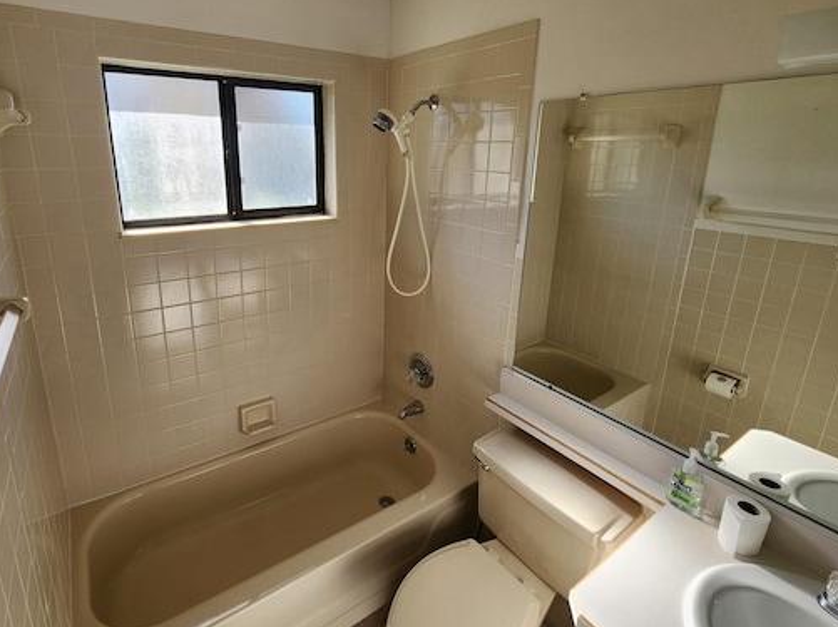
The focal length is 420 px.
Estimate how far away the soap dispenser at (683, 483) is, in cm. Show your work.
Opposite edges: (692, 448), (685, 512)
Real size ≈ 16.9 cm
Size in pixels = √((692 − 685)² + (512 − 448)²) = 64 px
Depth = focal length × real size / size in pixels = 420 × 16.9 / 64 = 110.9 cm
